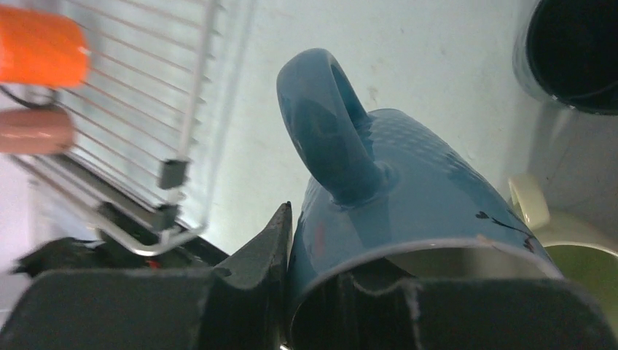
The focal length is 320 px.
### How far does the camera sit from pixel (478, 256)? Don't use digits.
One hundred nineteen millimetres

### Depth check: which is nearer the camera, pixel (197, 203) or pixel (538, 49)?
Pixel (538, 49)

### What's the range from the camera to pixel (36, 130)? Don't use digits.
Three hundred ninety-four millimetres

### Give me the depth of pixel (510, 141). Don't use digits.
Two hundred sixty-seven millimetres

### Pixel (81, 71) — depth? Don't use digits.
Four hundred six millimetres

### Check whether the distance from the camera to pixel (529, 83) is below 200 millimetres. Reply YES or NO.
NO

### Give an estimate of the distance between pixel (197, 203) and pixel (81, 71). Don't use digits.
Two hundred twenty-eight millimetres

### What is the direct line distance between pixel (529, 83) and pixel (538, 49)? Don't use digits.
Twenty-six millimetres

